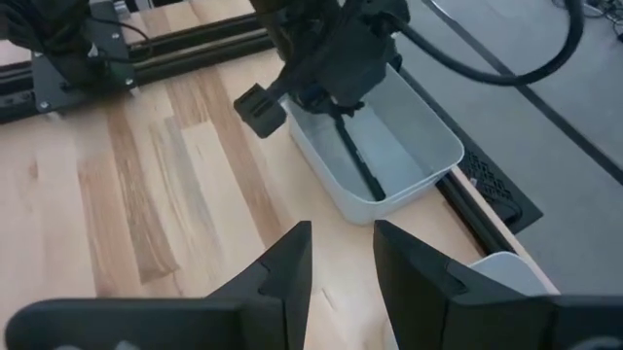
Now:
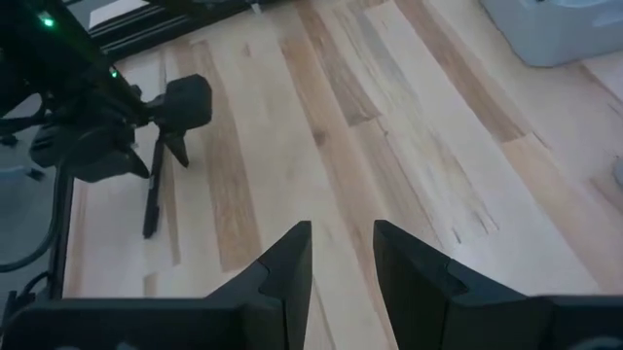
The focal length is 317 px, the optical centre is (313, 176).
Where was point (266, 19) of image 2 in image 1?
[66, 129]
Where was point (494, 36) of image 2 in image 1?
[301, 173]
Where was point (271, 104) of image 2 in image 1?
[51, 252]
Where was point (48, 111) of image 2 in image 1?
moved
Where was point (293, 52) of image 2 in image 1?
[92, 179]
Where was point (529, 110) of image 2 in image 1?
[322, 262]
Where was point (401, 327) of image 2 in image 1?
on the gripper
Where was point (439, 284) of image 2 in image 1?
on the gripper
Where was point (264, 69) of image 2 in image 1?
[51, 200]
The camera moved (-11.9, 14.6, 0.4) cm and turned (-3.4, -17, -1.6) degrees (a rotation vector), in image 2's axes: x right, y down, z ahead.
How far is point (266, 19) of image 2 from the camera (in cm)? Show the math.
In image 1: (66, 129)
Lens distortion: small
Corrected for the turn = (66, 129) rotated by (3.4, 17, 1.6) degrees = (192, 114)
Parallax in y = 114 - 19 = 95 px
Pixels from centre = 114 - 176 = -62 px
Depth = (focal length * move down - pixels from centre * move ahead) / parallax = (317 * 14.6 - (-62) * 0.4) / 95 = (4628.2 - (-24.8)) / 95 = 4653 / 95 = 49.0 cm
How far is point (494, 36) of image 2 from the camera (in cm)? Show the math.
In image 1: (301, 173)
Lens distortion: small
Corrected for the turn = (301, 173) rotated by (3.4, 17, 1.6) degrees = (397, 155)
Parallax in y = 155 - 36 = 119 px
Pixels from centre = 155 - 176 = -21 px
Depth = (focal length * move down - pixels from centre * move ahead) / parallax = (317 * 14.6 - (-21) * 0.4) / 119 = (4628.2 - (-8.4)) / 119 = 4636.6 / 119 = 39.0 cm
